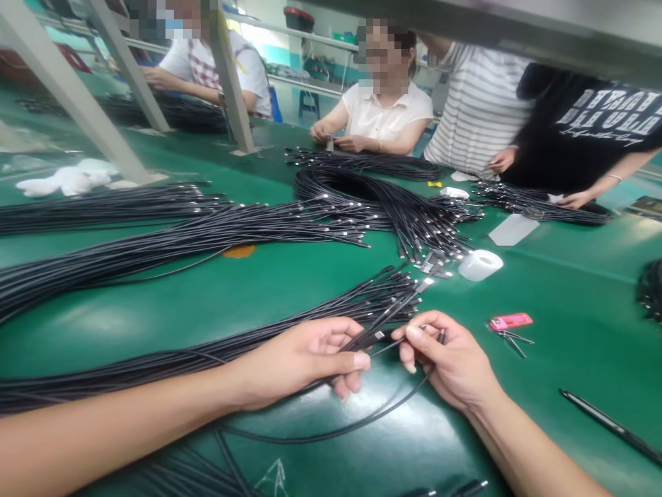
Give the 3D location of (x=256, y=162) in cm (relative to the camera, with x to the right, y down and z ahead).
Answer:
(-20.5, -33.0, 70.3)

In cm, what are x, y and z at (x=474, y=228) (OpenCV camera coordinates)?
(40.9, -7.8, 55.7)

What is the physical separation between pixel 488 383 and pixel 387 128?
116.0cm

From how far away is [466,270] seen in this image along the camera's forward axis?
385 millimetres

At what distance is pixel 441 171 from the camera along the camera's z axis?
2.679 feet

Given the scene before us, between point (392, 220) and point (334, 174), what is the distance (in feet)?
0.79

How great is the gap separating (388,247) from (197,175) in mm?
511

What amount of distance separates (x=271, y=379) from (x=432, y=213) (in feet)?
1.58

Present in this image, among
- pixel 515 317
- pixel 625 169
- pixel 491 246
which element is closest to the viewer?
pixel 515 317

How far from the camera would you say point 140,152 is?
2.192 ft

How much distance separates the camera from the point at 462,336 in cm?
22.9

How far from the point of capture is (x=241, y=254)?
0.41 metres

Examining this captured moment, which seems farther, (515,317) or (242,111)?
(242,111)

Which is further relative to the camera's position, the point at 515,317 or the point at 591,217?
the point at 591,217

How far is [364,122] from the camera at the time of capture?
971mm

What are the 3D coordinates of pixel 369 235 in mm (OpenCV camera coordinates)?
(85, -36, 465)

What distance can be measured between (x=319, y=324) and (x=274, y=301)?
0.408 feet

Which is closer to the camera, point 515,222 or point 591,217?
point 515,222

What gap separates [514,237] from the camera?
0.45m

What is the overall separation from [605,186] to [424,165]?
0.64m

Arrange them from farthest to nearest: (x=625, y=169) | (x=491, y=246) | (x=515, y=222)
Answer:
(x=625, y=169) → (x=491, y=246) → (x=515, y=222)

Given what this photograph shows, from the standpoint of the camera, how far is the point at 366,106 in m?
0.93

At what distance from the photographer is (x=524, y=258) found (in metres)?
0.49
